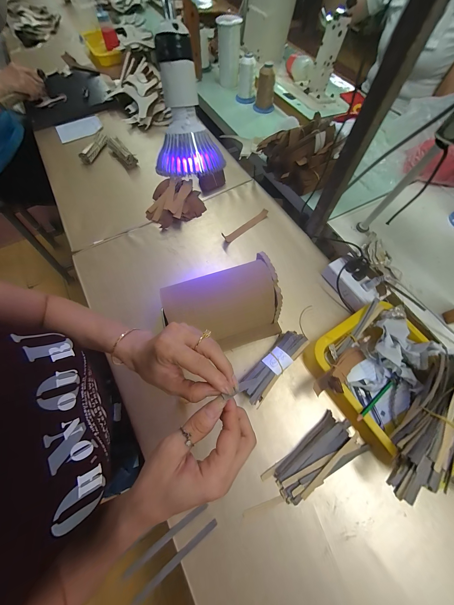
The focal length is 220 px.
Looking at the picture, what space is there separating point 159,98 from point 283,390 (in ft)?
3.03

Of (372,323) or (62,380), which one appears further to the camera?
(372,323)

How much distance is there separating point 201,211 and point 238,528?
0.64 metres

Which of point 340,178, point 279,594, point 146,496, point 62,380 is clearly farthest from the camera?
point 340,178

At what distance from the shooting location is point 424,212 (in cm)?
52.5

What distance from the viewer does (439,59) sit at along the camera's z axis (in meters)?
0.68

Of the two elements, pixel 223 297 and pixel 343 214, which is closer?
pixel 223 297

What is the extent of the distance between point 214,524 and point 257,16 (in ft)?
4.45

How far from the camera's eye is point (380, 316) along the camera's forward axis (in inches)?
16.47

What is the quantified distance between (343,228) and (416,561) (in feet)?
1.90

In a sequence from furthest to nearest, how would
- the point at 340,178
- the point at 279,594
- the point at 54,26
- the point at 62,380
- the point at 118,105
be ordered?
the point at 54,26 → the point at 118,105 → the point at 340,178 → the point at 279,594 → the point at 62,380

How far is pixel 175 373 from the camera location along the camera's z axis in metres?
0.23

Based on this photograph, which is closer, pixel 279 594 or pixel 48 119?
pixel 279 594

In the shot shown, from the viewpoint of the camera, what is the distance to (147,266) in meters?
0.51

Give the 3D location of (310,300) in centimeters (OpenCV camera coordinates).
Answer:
(18.4, -0.4, 48.6)

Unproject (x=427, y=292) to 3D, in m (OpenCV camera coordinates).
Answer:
(0.408, -0.020, 0.448)

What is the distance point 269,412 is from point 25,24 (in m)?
1.87

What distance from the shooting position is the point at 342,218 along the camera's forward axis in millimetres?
537

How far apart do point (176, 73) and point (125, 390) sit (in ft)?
1.51

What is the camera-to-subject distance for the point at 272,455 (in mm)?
363

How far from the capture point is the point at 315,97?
2.338 ft

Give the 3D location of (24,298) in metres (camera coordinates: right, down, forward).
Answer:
(-0.268, -0.006, 0.291)

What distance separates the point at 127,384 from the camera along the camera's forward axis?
1.337 ft
